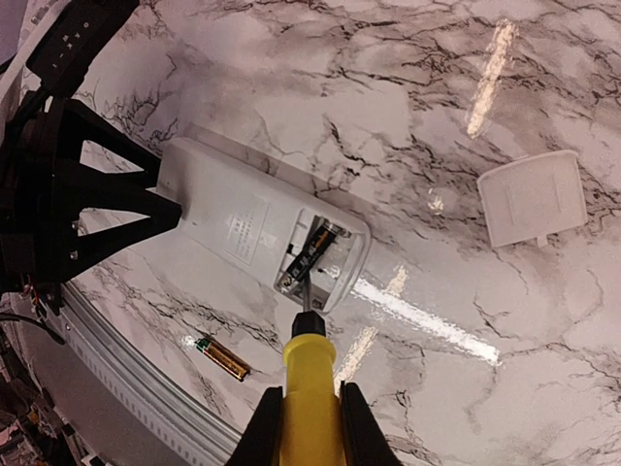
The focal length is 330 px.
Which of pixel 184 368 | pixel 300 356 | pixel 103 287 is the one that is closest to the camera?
pixel 300 356

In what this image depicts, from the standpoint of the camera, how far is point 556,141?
113mm

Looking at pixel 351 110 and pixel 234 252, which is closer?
pixel 351 110

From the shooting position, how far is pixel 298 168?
170mm

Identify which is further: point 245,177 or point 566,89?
point 245,177

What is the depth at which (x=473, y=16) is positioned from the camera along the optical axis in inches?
4.55

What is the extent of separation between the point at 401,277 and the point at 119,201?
14.1 cm

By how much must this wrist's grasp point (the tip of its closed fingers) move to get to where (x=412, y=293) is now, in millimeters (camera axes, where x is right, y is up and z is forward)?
(52, 20, 64)

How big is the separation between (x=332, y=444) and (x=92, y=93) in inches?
12.11

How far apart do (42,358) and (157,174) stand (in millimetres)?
597

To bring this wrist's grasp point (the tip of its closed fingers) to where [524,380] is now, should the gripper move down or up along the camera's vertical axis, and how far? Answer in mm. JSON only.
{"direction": "down", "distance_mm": 29}

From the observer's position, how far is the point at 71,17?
0.084 metres

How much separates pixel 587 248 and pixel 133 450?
57.0cm

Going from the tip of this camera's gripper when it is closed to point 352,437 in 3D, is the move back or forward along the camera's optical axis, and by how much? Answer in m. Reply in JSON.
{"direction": "back", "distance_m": 0.028}

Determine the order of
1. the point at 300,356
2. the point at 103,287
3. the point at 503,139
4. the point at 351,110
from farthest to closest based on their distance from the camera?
the point at 103,287 > the point at 351,110 > the point at 503,139 > the point at 300,356

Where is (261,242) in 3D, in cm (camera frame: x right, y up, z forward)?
(-2.1, -0.6, 16.9)

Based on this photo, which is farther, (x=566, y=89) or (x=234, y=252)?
(x=234, y=252)

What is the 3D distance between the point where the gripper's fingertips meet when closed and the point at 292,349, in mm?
19

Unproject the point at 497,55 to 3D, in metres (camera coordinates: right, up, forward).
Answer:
(0.085, 0.077, 0.116)

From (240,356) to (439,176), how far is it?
174 millimetres

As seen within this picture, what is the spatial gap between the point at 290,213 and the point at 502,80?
116 millimetres

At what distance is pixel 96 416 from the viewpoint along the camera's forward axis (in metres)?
0.414

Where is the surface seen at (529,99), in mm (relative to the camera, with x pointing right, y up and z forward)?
(98, 57, 115)

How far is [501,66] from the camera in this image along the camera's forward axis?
0.382 ft

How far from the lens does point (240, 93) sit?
0.175 metres

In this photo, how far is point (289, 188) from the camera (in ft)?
0.534

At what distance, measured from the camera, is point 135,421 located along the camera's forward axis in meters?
0.340
